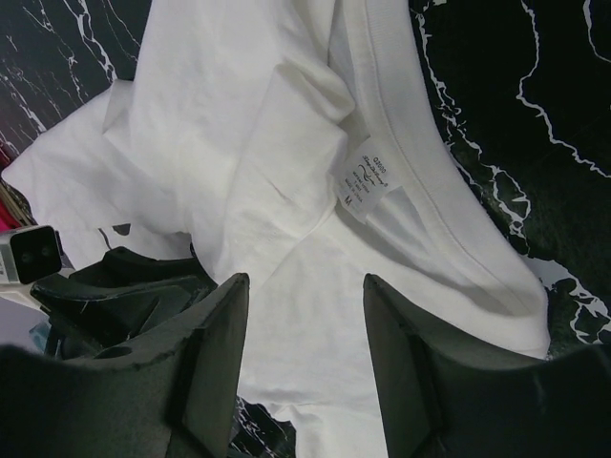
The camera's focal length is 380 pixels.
### Tell me whether point column 572, row 201 is closer to the camera than point column 442, row 409.
No.

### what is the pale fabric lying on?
a black surface with white veins

### Camera-to-neck label located at column 365, row 177 range?
About 7.1 inches.

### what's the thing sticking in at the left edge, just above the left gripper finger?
It's a black mechanical part with a silvery block at its end, possibly another gripper.

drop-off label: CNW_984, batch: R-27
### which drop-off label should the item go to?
It should go to CNW_984.

### How much farther from the camera is point column 126, row 140 than point column 442, row 137?
About 3.8 inches.

### Could you figure out which of point column 51, row 49 and point column 416, row 321 is farther away?
Point column 51, row 49.

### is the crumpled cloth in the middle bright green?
No, the cloth is white or light grey.

